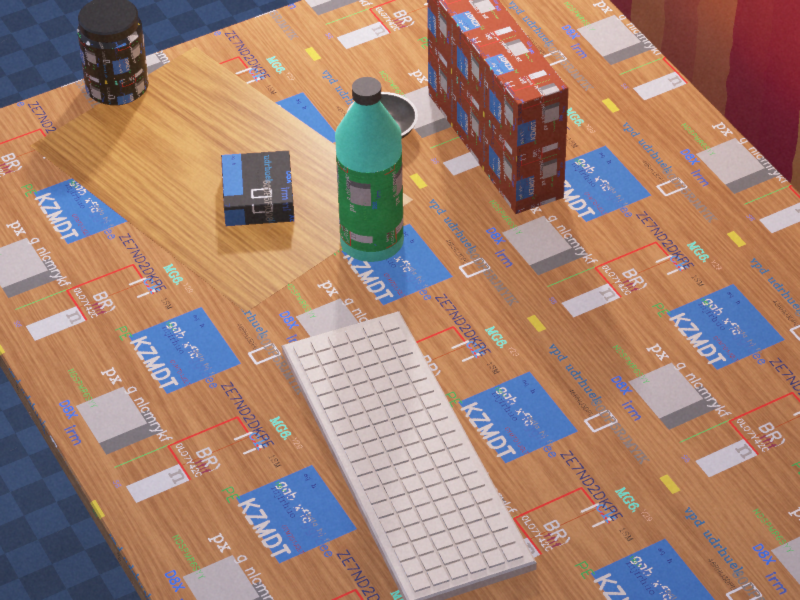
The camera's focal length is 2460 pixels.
the keyboard at pixel <407, 460> observed depth ... 2.41 metres
pixel <450, 425> range from camera ... 2.44 metres
distance from camera to pixel <462, 514> ... 2.37 metres
the box at pixel <499, 98> observed depth ... 2.61 metres
depth at pixel <470, 146> ... 2.74 metres
line length pixel <462, 514> to pixel <160, 185> ... 0.59 metres
Distance (the box at pixel <499, 98>, the bottle at pixel <369, 176>) ... 0.18 metres
